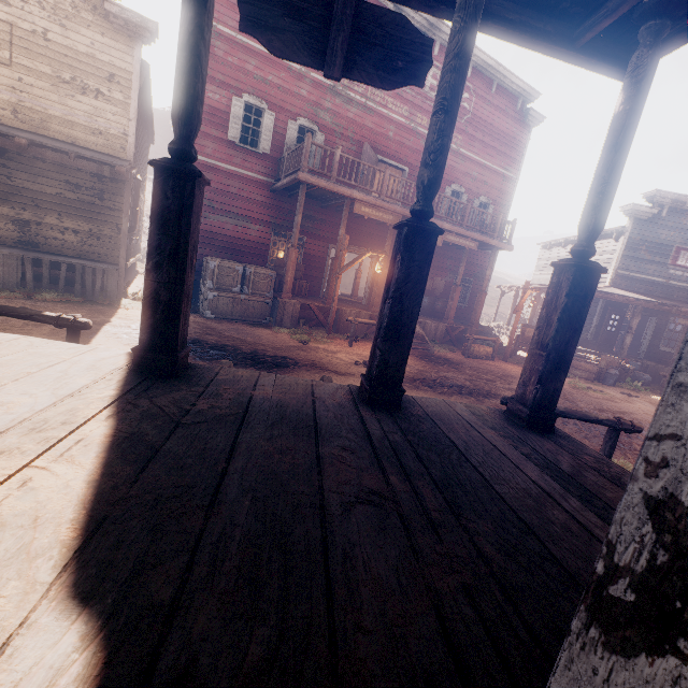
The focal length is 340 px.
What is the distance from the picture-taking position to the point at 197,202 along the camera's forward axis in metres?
2.74

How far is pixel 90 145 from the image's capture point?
33.9 feet

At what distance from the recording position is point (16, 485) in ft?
4.63

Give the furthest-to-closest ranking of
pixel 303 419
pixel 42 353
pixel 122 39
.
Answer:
pixel 122 39 > pixel 42 353 > pixel 303 419

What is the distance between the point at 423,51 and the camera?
10.8 ft

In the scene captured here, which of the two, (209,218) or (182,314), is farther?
(209,218)

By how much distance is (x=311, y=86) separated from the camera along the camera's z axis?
12773 mm

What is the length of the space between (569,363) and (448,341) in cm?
1262

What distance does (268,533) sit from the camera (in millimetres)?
1406

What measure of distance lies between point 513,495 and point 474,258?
18.5 m

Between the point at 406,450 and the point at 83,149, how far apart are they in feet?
39.2

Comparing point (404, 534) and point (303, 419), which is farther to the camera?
point (303, 419)

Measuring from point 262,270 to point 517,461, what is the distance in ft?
32.8

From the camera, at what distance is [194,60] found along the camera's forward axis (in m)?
2.48

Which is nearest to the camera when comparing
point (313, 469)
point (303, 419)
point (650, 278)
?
point (313, 469)

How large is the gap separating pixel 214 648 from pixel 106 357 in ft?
9.01

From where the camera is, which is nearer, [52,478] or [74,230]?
[52,478]

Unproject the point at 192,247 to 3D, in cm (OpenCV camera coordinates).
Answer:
(-124, -79, 283)

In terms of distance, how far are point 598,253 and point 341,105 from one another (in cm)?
1540

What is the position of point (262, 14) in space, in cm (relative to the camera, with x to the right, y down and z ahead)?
(-72, -293, 306)

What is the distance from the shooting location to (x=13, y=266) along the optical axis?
8852 millimetres

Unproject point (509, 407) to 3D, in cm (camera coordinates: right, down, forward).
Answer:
(177, 68, 368)

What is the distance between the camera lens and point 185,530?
4.38 feet
